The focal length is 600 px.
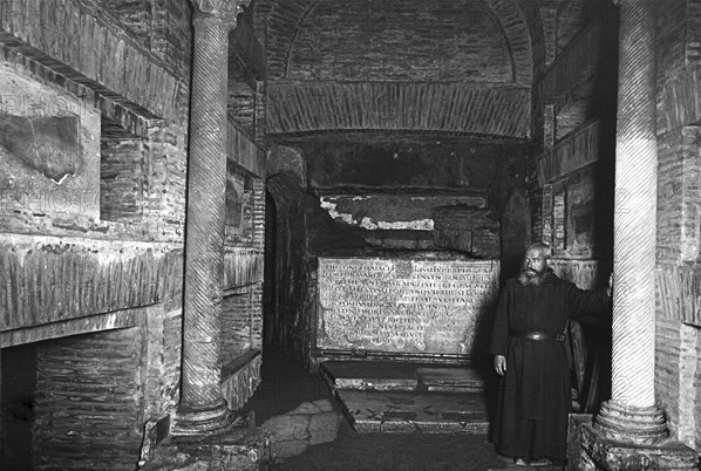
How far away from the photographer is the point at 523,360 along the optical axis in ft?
17.4

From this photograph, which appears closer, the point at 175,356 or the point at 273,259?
the point at 175,356

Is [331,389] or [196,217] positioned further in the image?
[331,389]

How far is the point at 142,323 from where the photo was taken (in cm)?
467

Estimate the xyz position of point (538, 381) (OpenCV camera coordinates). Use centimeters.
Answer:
(164, 127, 526)

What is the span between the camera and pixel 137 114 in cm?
468

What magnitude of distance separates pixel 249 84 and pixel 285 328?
3815 millimetres

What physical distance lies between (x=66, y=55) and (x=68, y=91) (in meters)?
0.33

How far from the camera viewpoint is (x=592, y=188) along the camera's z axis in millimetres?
6492

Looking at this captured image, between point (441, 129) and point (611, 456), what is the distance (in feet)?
17.5

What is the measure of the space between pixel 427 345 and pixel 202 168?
15.6 feet

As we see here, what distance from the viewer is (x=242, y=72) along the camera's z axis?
7.40 metres

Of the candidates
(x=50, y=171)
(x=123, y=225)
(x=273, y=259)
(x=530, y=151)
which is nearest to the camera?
(x=50, y=171)

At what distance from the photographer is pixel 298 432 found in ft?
20.2

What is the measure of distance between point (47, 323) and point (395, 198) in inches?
240

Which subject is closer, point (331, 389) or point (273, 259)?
point (331, 389)

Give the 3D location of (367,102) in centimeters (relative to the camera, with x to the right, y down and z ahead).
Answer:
(24, -189, 856)

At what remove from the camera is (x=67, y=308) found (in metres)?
3.64

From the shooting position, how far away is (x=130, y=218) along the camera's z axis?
4.68 meters

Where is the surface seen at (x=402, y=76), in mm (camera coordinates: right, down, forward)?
(751, -2288, 8680)

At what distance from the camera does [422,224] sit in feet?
29.6

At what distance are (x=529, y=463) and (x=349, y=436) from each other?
1.77m

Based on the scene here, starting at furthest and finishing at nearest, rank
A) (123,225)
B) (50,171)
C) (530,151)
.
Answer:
(530,151), (123,225), (50,171)
